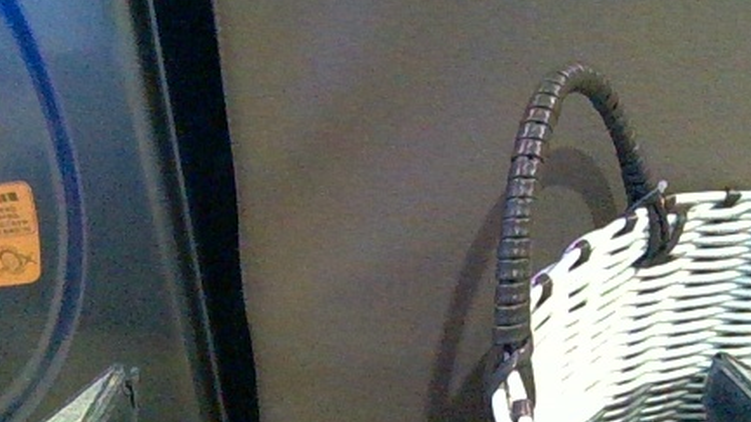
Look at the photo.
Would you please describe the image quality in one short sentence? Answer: The image is somewhat grainy and soft, with a brightly lit area at the lower right.
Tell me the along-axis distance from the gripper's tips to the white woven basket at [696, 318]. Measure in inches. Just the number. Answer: 8.6
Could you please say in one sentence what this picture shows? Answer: The picture shows part of a white woven basket with a dark handle against a plain brownish-grey surface, with a dark shiny panel bearing a blue curved line and an orange label on the left.
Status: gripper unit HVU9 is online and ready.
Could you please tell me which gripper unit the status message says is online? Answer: Gripper unit HVU9
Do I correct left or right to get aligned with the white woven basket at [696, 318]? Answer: right
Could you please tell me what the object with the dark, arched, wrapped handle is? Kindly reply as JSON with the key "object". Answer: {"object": "woven basket"}
